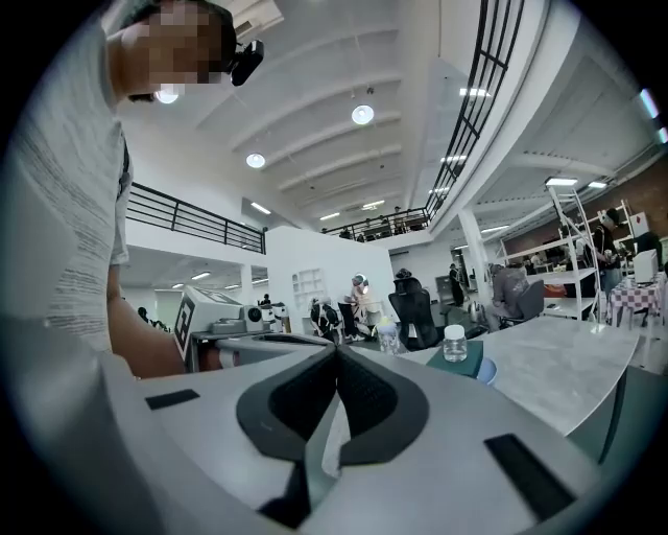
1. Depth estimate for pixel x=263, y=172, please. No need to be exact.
16 feet
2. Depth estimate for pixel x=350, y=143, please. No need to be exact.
14 feet
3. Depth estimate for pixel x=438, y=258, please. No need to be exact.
17 feet
